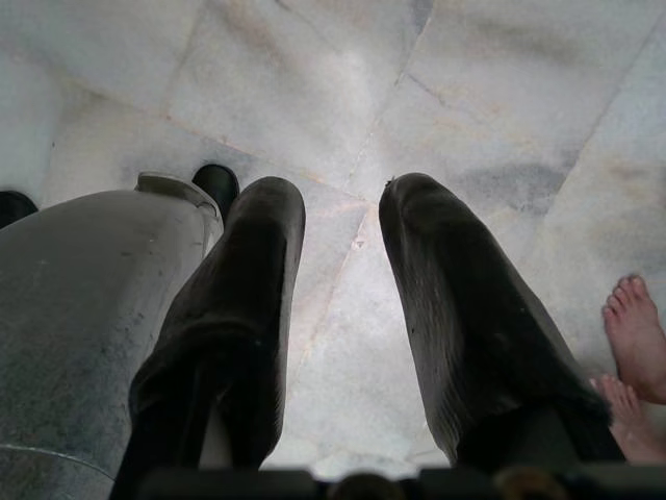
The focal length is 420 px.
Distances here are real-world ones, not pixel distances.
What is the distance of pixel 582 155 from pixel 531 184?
0.097 metres

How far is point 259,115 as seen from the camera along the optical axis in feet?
1.925

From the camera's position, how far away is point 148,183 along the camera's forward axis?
12.20 inches

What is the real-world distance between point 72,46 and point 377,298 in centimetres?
55.0

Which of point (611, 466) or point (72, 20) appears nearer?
point (611, 466)

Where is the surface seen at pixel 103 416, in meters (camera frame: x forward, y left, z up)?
(0.099, 0.054, -0.040)

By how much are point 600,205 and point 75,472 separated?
2.604ft

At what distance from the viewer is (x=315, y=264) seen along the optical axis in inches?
25.54

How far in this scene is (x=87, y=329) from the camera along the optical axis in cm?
10.9

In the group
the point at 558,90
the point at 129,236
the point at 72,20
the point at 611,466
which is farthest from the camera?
the point at 558,90

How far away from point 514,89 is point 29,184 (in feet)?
2.294

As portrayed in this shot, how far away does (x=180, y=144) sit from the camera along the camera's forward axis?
57.8 cm

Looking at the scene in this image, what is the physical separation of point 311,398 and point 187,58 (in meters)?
0.539

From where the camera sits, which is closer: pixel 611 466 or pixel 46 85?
pixel 611 466

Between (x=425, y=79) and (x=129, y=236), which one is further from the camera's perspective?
(x=425, y=79)

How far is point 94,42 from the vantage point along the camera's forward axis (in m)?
0.554

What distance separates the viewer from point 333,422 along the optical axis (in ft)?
2.275

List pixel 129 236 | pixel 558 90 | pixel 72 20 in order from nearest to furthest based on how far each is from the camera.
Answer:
pixel 129 236 → pixel 72 20 → pixel 558 90

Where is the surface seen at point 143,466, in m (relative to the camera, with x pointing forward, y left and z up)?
(0.059, 0.027, -0.031)

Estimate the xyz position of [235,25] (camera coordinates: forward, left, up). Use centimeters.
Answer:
(57.0, 13.2, 29.5)

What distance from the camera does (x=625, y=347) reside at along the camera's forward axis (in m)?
0.739

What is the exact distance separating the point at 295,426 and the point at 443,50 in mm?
625

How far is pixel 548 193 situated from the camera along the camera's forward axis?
0.676 m
